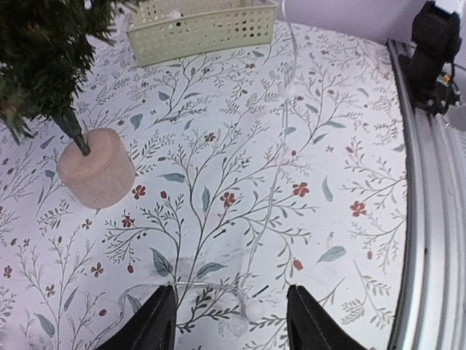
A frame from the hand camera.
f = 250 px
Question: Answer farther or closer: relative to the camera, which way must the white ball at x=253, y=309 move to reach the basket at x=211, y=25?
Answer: Farther

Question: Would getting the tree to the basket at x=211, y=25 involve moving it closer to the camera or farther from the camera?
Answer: Farther

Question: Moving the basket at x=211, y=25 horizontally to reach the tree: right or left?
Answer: Left

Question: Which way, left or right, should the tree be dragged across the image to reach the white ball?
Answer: Right

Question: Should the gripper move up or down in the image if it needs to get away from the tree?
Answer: Down

